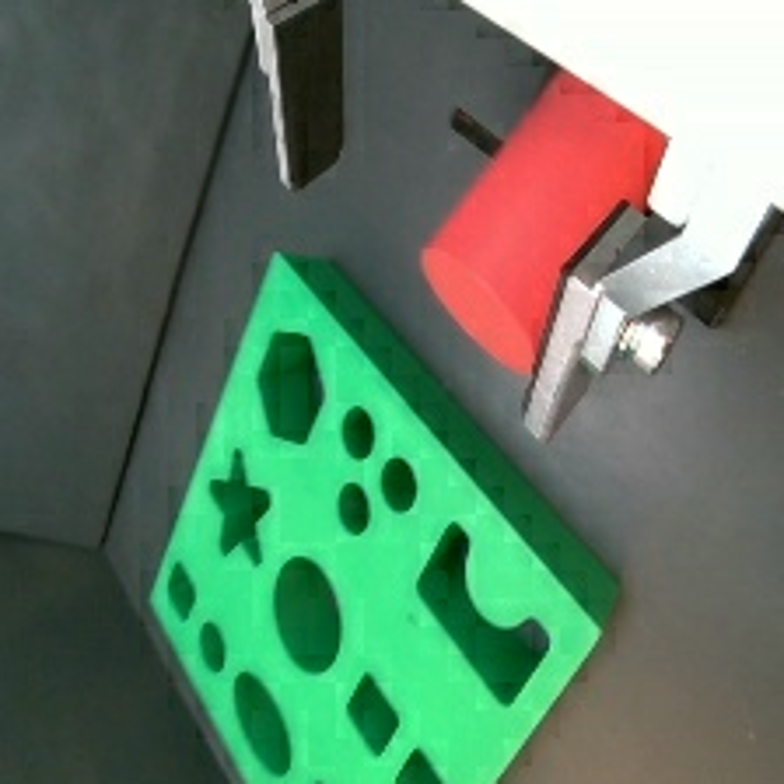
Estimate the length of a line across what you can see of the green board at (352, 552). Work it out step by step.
Physical size ≈ 24.2 cm
Endpoints: (197, 692), (482, 437)
Size in the image = sqrt((482 - 197)^2 + (692 - 437)^2) = 382 px
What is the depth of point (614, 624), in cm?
27.6
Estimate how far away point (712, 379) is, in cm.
24.9
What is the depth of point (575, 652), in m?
0.239
